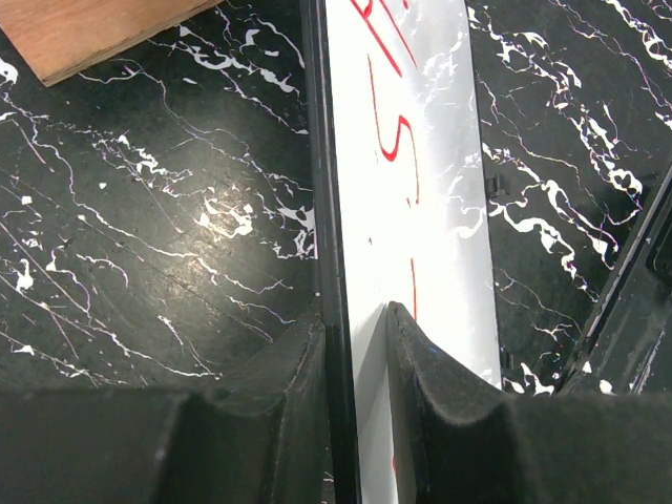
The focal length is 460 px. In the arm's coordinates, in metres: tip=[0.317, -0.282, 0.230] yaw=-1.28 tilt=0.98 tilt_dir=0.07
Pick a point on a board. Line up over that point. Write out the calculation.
Board: at (68, 34)
Spot straight below the gripper: (358, 310)
Gap right in the picture ≈ -0.149 m
Gap up in the picture ≈ 0.183 m
Picture right, in the arm's axes = (cos(yaw), sin(yaw)) = (cos(-1.28), sin(-1.28)) = (0.287, -0.958)
Picture up, in the arm's axes = (-sin(yaw), cos(yaw)) = (0.958, 0.287)
Move = gap right × picture right + gap up × picture up = -0.149 × (0.287, -0.958) + 0.183 × (0.958, 0.287) = (0.133, 0.195) m
New position = tip + move = (0.317, -0.282) + (0.133, 0.195) = (0.450, -0.087) m
Length of the move = √(0.133² + 0.195²) = 0.236 m
Lined up already (within 0.02 m)? 0.236 ≥ 0.02, so no
